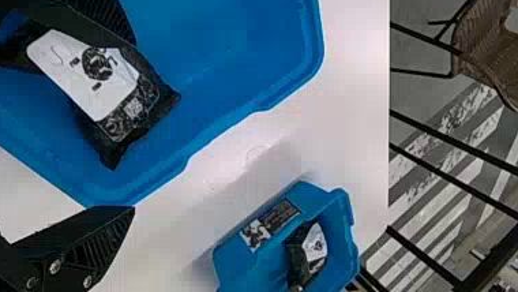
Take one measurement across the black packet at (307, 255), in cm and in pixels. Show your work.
Actual size ≈ 6.7 cm
Edges: (289, 257), (326, 254)
Size in the image = √((326 − 289)² + (257 − 254)²) = 37 px
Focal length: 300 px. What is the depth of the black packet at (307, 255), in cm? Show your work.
Depth = focal length × actual size ÷ size in the image = 300 × 6.7 ÷ 37 = 54.3 cm
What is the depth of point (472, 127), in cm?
318.7
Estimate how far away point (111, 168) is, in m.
0.237
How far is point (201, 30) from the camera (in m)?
0.276
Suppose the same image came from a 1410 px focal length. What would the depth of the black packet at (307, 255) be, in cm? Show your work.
Depth = focal length × actual size ÷ size in the image = 1410 × 6.7 ÷ 37 = 255.3 cm
